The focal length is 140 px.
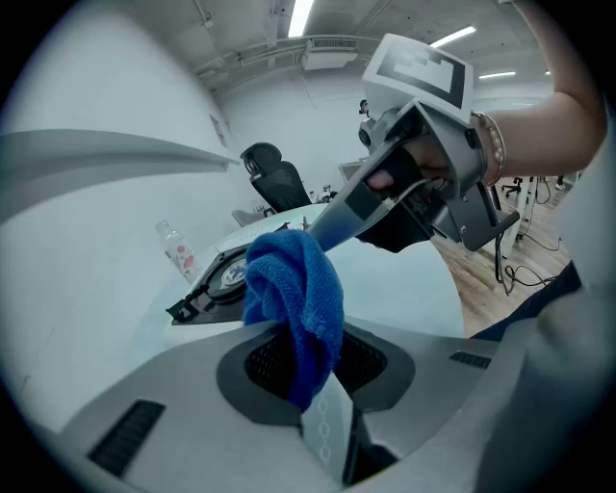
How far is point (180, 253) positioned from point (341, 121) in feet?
11.565

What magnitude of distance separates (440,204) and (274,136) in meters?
3.214

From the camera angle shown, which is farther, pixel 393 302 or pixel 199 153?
pixel 199 153

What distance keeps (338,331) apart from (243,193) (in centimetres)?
272.1

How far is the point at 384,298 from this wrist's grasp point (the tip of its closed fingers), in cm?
13.5

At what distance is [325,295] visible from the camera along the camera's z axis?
72 mm

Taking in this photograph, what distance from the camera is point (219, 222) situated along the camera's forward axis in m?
1.325

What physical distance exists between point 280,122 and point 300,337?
10.958 ft

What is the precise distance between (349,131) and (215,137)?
8.532ft

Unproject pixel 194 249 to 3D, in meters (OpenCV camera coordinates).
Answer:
(-0.780, 0.036, 0.847)

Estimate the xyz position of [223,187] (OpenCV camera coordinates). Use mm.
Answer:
(-1102, -746, 1657)

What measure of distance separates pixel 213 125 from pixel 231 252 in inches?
91.96

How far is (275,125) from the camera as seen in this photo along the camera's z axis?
7.597 ft

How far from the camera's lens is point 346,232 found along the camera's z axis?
101mm

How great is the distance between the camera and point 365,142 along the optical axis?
0.390ft

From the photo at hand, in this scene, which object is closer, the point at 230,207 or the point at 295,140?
the point at 230,207

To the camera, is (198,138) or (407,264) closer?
(407,264)

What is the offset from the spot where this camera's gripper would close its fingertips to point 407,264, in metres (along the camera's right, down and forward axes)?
(0.166, -0.019, 0.115)

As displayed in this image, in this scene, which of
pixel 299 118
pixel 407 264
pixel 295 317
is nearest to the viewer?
pixel 295 317

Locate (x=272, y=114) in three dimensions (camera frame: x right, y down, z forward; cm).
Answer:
(-69.1, -252.5, 219.9)

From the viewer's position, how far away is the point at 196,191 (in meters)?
1.055

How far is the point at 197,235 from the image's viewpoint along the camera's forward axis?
0.926 metres

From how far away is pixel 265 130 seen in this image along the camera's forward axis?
2.318m

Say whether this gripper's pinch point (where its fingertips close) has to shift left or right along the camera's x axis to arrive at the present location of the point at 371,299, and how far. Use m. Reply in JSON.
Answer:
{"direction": "right", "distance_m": 0.085}

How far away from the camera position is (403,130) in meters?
0.061

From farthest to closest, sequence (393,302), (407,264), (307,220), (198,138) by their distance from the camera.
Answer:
(198,138) > (307,220) > (407,264) > (393,302)

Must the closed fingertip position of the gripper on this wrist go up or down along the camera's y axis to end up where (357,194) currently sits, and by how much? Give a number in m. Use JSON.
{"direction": "up", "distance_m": 0.084}
